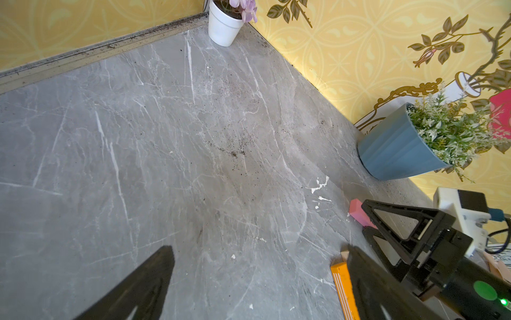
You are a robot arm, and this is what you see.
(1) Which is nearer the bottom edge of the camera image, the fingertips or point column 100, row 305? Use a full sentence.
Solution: Point column 100, row 305 is closer to the bottom edge than the fingertips.
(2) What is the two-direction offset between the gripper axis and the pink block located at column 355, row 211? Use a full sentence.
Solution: Aligning the claw with the pink block located at column 355, row 211 in the gripper frame takes 175 mm right and 139 mm down.
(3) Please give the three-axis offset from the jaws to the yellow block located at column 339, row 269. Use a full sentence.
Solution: I can touch the yellow block located at column 339, row 269 with my fingertips by moving 117 mm right, 161 mm down and 94 mm forward.
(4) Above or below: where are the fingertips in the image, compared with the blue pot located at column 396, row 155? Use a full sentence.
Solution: The fingertips appear below the blue pot located at column 396, row 155 in the image.
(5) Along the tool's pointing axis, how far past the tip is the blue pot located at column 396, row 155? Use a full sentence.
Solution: Along where the gripper points, the separation between its tips and the blue pot is 247 mm.
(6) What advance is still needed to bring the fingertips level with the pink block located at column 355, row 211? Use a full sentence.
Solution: The forward distance from the fingertips along the gripper's axis to the pink block located at column 355, row 211 is 178 mm.
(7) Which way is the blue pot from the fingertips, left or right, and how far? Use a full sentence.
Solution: The lateral move that lines the hand up with the blue pot is 272 mm right.
